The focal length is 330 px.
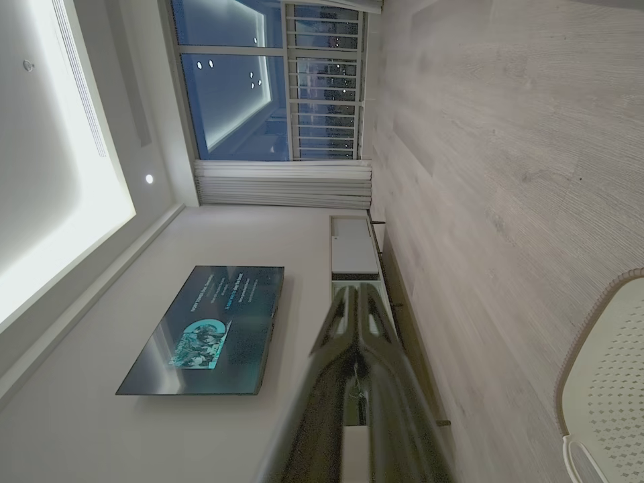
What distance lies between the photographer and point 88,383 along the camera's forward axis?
2.026 meters

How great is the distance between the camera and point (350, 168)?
4.071m

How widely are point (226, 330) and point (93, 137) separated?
94.13 inches

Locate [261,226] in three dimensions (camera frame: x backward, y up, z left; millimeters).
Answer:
(-3750, 160, 652)

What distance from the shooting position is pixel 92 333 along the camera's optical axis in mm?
2391

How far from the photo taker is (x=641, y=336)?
0.419 metres

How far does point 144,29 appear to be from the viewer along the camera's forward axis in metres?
3.498

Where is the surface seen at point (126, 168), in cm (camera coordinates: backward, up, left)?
(-354.9, 73.0, 195.2)

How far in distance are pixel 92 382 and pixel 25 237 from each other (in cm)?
142.3

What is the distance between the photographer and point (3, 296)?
2.495m

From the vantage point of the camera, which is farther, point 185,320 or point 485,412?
point 185,320

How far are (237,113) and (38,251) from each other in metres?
2.462

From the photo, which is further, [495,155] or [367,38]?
[367,38]

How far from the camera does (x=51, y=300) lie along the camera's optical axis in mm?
2597

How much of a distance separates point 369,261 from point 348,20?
298.8 centimetres

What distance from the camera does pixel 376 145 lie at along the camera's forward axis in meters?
3.684

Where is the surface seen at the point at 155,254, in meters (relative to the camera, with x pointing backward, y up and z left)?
(-3.318, -0.126, 1.558)

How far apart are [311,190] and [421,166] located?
7.605ft

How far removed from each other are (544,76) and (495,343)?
2.516ft

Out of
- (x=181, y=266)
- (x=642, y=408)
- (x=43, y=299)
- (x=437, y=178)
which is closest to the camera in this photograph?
(x=642, y=408)

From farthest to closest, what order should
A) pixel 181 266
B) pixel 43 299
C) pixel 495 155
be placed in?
pixel 181 266 > pixel 43 299 > pixel 495 155

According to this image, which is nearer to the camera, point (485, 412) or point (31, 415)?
point (485, 412)

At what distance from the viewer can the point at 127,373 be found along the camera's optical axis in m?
1.984
